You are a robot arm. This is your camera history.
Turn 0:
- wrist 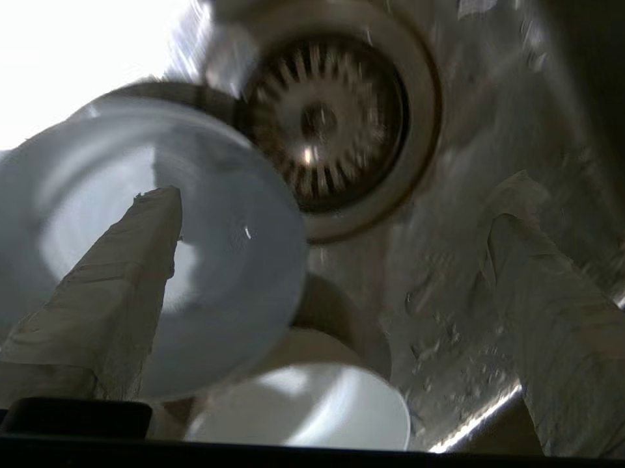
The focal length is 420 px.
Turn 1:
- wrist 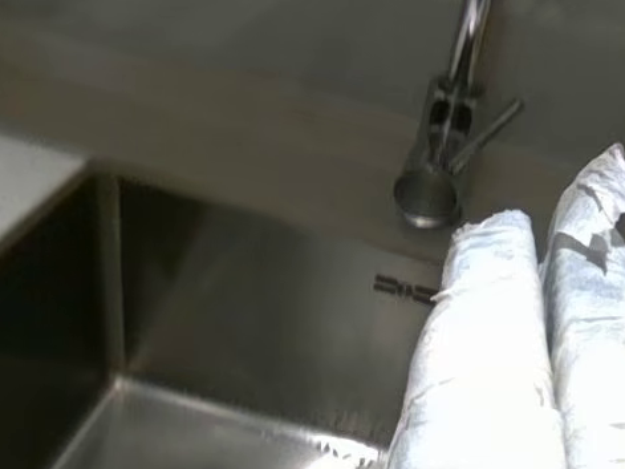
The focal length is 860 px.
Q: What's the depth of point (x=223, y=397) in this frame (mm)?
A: 770
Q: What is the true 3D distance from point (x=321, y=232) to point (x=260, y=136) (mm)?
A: 113
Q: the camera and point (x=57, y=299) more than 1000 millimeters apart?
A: no
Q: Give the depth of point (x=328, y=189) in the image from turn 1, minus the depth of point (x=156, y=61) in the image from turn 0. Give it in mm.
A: 517
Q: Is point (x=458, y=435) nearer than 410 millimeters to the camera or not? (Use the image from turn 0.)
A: yes
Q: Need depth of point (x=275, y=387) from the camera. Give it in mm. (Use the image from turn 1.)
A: 750
